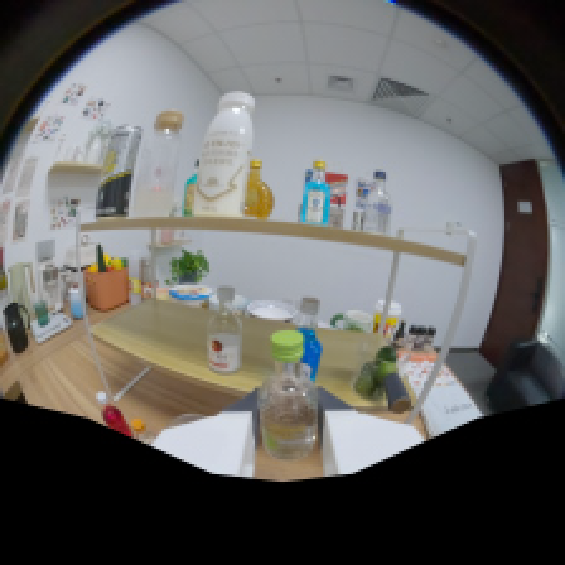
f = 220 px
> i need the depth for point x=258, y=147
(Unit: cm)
181.3 cm
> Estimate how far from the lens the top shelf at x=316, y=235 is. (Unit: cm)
16.3 cm
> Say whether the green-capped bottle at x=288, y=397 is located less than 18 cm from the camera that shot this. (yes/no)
yes
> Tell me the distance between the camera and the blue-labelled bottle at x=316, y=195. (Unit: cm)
26.8 cm
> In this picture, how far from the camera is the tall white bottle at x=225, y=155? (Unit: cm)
17.3 cm
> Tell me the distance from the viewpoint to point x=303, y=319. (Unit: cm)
21.1 cm
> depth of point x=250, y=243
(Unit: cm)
203.2 cm
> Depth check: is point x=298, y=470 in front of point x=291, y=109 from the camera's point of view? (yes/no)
yes
